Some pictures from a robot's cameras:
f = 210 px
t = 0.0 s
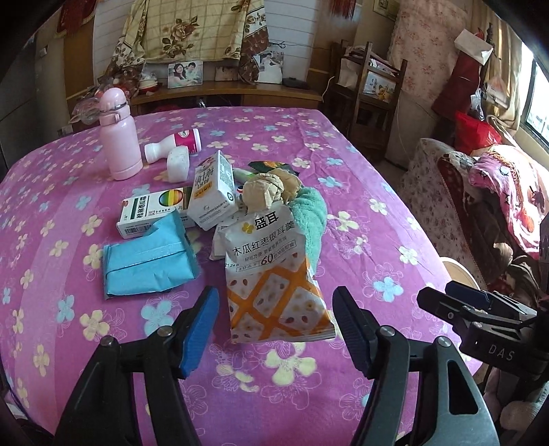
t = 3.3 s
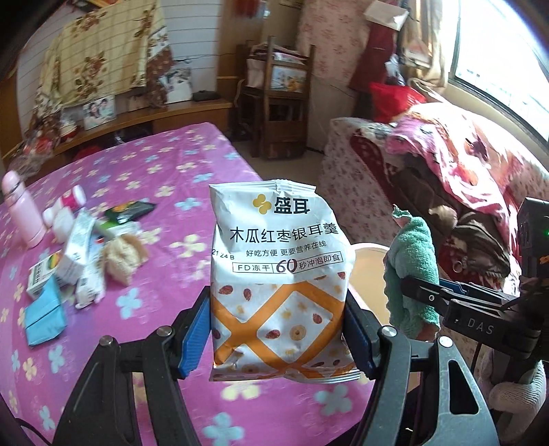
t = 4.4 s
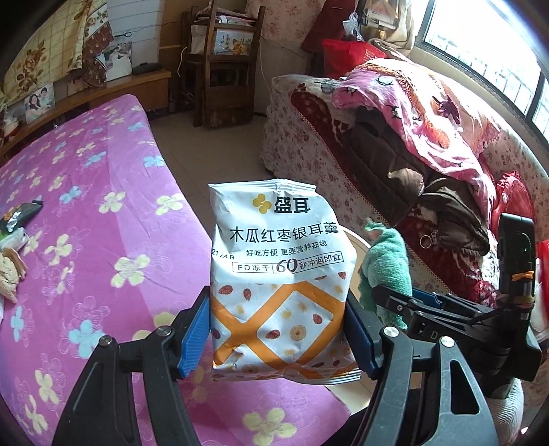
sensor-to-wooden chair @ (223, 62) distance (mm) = 948
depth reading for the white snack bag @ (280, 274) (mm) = 109
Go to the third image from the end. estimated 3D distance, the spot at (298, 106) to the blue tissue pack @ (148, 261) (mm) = 1452
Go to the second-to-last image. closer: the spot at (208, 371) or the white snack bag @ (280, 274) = white snack bag @ (280, 274)
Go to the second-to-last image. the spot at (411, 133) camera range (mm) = 512
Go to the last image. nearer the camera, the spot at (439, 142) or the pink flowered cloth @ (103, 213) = pink flowered cloth @ (103, 213)
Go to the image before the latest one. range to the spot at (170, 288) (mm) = 230
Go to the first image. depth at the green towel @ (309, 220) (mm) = 213
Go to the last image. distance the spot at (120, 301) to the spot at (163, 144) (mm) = 1186
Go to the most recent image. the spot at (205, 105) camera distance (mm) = 1061
